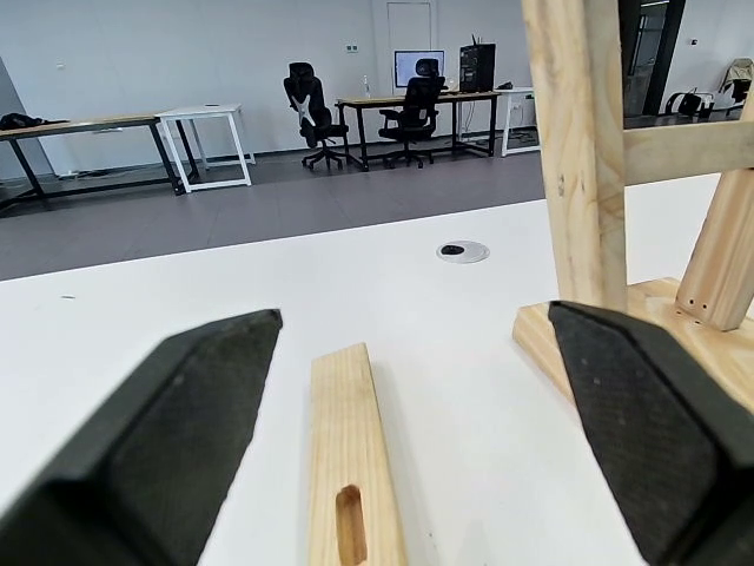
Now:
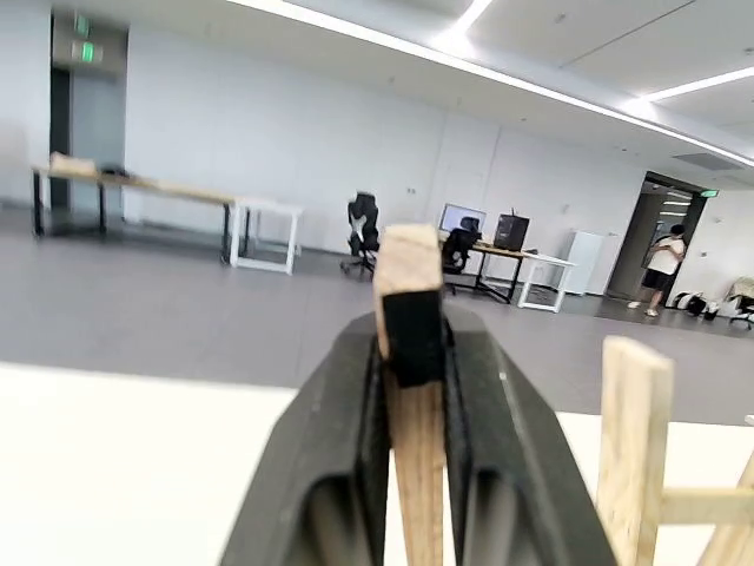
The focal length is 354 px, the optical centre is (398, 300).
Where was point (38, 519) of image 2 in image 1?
out of view
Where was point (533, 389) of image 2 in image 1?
on the gripper
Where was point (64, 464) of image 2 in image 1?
out of view
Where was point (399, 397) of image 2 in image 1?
moved
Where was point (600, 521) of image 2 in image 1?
on the gripper
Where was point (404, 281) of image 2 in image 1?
moved
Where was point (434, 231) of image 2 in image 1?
moved
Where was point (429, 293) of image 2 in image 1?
moved
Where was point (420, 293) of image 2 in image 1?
moved
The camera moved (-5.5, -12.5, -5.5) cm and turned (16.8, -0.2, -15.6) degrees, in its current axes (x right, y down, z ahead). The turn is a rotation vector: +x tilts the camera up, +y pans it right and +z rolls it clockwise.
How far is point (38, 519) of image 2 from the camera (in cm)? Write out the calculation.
Same point in image 1: out of view, so can't triangulate
Depth ≈ 27.7 cm
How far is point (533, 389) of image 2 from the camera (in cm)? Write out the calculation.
Same point in image 1: it moves with the camera, so can't triangulate
Depth ≈ 6.6 cm
